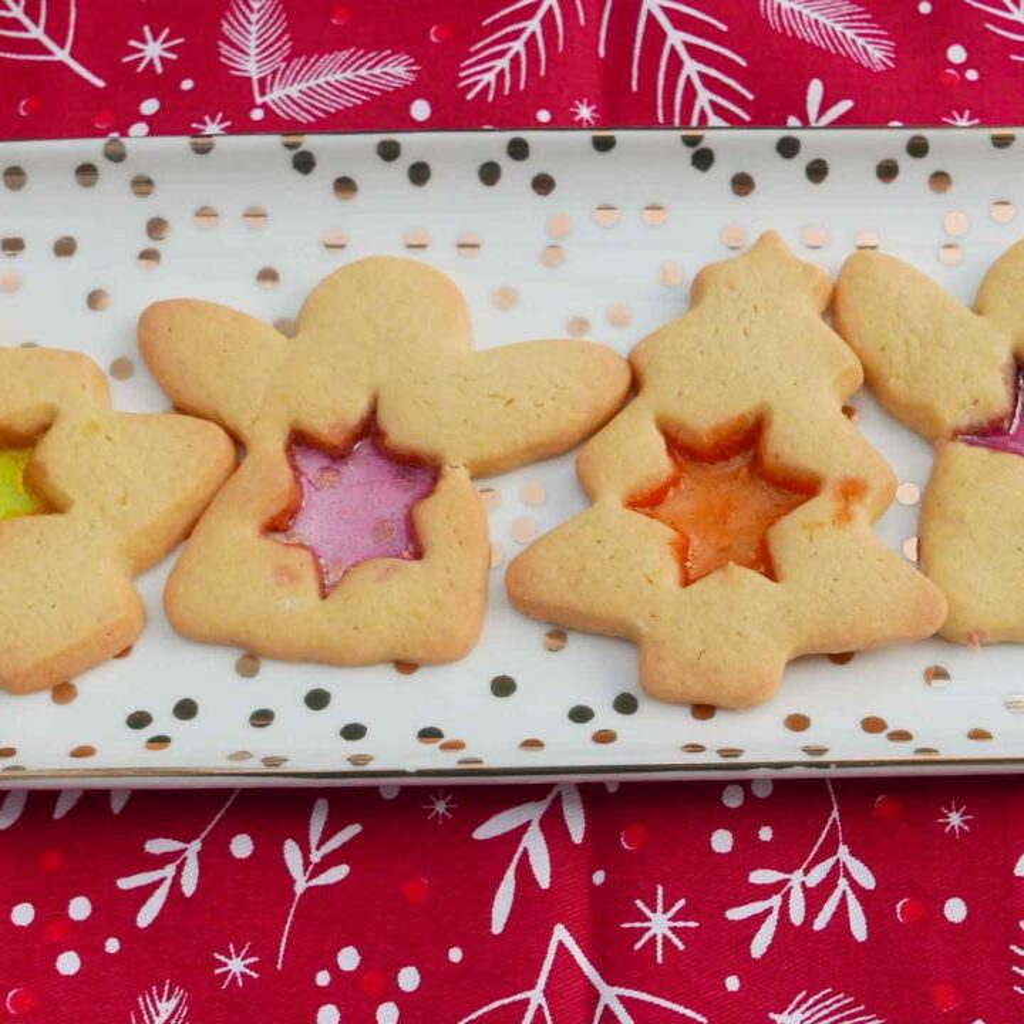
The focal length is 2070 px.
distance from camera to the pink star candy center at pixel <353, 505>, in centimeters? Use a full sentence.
In camera coordinates, the pink star candy center at pixel <353, 505> has a depth of 33.9 cm.
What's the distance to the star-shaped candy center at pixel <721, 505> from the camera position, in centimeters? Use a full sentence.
The camera depth at the star-shaped candy center at pixel <721, 505> is 33.9 cm.
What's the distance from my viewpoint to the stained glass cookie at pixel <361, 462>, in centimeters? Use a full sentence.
Along the camera's viewing axis, the stained glass cookie at pixel <361, 462> is 34.3 cm out.
